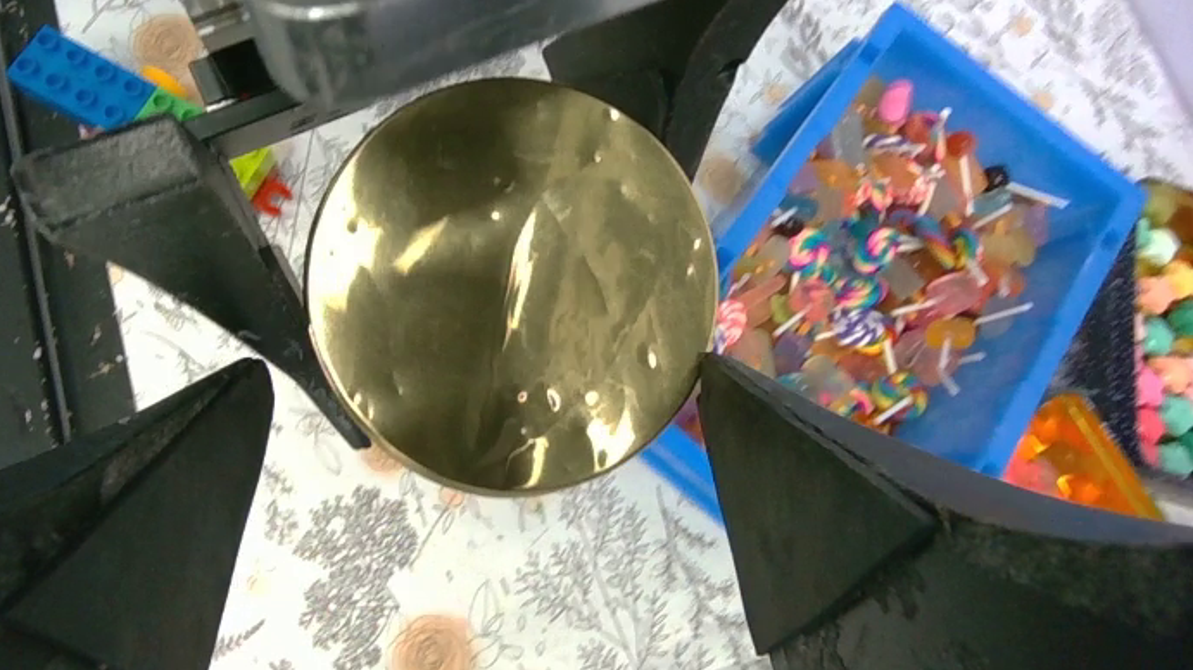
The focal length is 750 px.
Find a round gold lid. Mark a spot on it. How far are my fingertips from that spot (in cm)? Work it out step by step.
Where the fingertips would meet: pixel (481, 373), depth ≈ 14.9 cm
Round gold lid: pixel (511, 263), depth ≈ 14.6 cm
Ahead = object depth - fingertip depth = 14.6 - 14.9 = -0.3 cm
Right of the fingertips ≈ 0.6 cm
Down from the fingertips ≈ -2.2 cm
Distance = sqrt(ahead^2 + right^2 + down^2) = sqrt((-0.3)^2 + 0.6^2 + (-2.2)^2) = 2.3 cm
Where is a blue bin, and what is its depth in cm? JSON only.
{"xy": [969, 429], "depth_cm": 32.7}
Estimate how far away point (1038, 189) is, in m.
0.375
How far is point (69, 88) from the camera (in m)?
0.360
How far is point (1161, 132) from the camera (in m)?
0.508
